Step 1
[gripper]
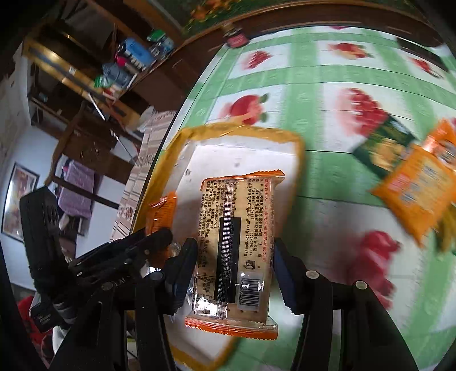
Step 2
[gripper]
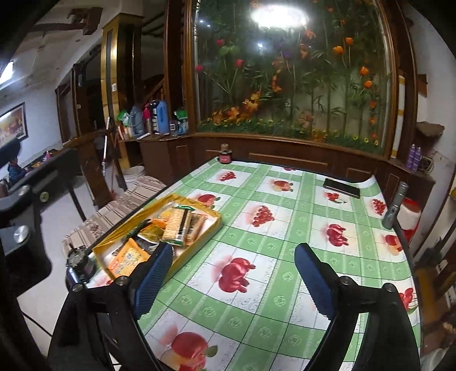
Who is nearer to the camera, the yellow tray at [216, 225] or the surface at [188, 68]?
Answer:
the yellow tray at [216, 225]
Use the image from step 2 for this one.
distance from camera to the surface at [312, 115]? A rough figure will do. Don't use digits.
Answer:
one hundred twenty-two centimetres
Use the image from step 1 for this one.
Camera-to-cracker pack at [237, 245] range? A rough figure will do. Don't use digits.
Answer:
eleven centimetres
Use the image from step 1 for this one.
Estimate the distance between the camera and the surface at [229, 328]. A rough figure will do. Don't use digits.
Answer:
eight centimetres
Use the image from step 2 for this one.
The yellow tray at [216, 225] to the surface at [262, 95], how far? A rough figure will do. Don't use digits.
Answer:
one hundred twenty-six centimetres
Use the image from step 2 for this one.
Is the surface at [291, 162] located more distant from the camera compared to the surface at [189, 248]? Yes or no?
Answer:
yes
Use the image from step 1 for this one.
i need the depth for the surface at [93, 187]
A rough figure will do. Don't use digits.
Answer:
two hundred fifty-eight centimetres
